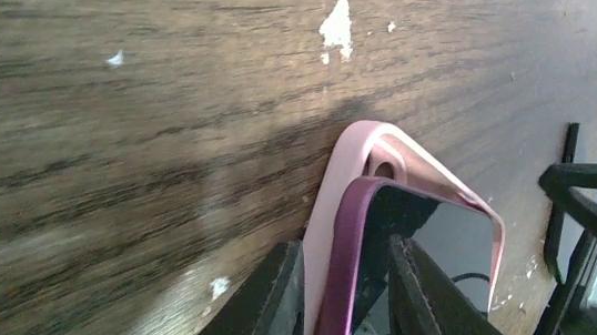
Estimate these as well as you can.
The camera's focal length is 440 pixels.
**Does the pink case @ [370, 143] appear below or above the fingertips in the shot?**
above

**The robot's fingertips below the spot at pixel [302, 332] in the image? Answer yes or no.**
no

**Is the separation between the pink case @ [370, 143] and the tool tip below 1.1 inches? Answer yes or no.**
no

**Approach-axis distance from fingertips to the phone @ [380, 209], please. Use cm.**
1.8 centimeters

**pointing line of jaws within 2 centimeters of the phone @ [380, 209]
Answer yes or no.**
yes

